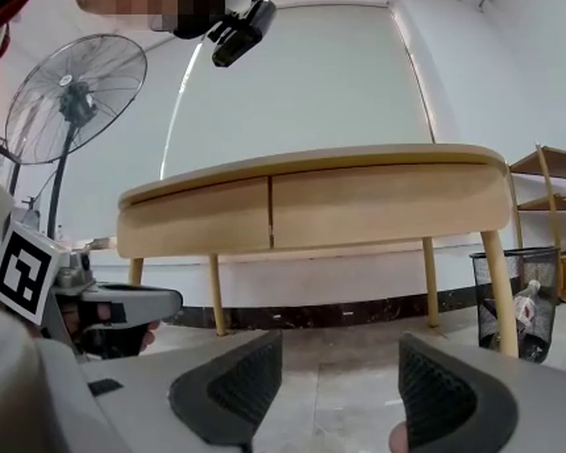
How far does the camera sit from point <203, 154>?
Depth: 122.8 cm.
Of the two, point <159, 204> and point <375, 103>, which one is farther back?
point <375, 103>
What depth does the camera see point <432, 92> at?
The camera is 88.4 cm from point <432, 92>.
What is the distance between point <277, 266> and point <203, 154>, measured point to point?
86.0 cm
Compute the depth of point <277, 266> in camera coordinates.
The camera is 83.5 cm from point <277, 266>.
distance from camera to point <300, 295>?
It's roughly 79.0 cm from the lens.
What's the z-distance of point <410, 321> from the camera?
It's 61.1 cm away.
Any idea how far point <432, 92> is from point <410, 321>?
roughly 135.0 cm
